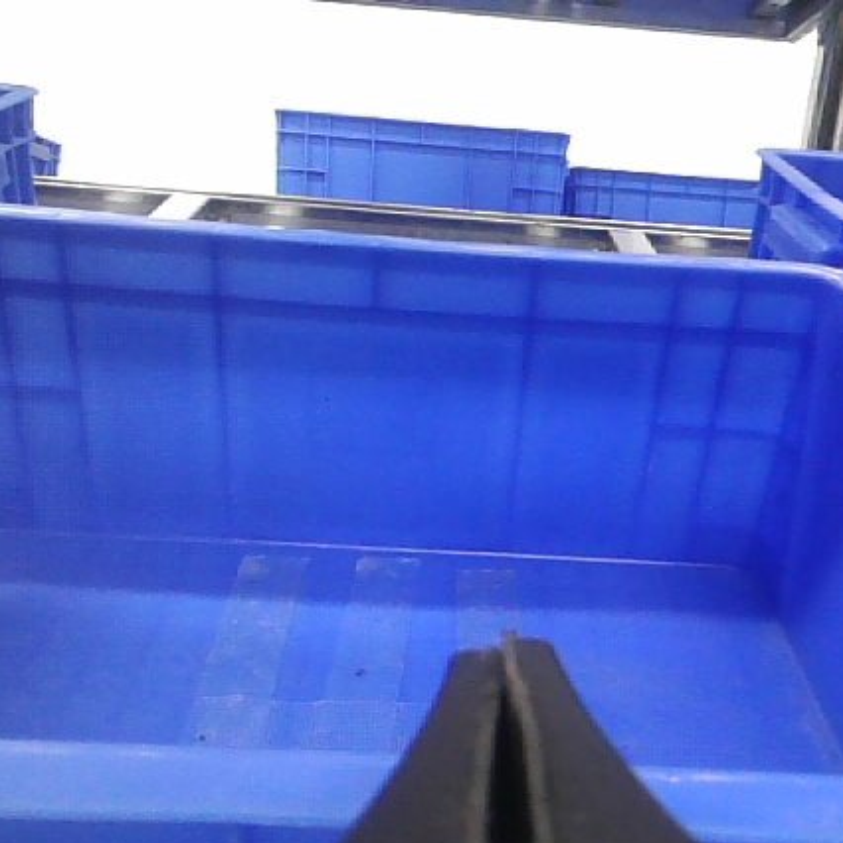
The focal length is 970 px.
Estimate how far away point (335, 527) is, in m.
0.481
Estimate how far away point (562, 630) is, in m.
0.447
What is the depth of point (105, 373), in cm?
44.2
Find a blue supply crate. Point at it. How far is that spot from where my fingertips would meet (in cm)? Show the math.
Where the fingertips would meet: at (509, 719), depth ≈ 11.7 cm
Blue supply crate: at (335, 157), depth ≈ 143.4 cm
Forward = object depth - fingertip depth = 143.4 - 11.7 = 131.7 cm
Right of the fingertips ≈ -22.2 cm
Down from the fingertips ≈ -46.5 cm
Total distance = sqrt(forward^2 + right^2 + down^2) = sqrt(131.7^2 + (-22.2)^2 + (-46.5)^2) = 141.4 cm
